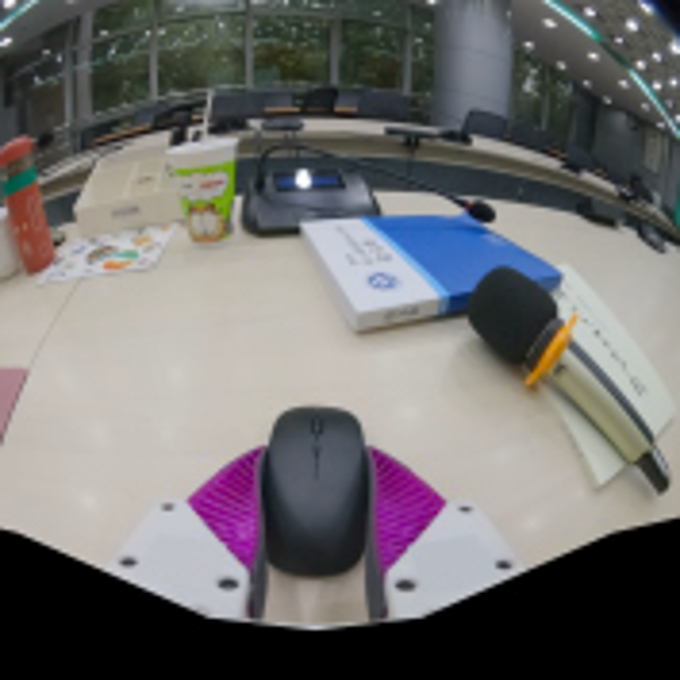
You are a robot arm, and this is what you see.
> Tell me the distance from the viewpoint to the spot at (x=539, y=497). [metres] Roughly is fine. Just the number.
0.18
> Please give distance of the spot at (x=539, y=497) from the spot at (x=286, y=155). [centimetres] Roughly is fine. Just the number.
162
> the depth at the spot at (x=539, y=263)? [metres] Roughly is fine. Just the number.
0.37
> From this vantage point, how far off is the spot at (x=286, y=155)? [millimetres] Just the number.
1413
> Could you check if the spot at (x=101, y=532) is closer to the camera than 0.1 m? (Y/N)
N
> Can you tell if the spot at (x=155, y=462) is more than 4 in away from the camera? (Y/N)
Y
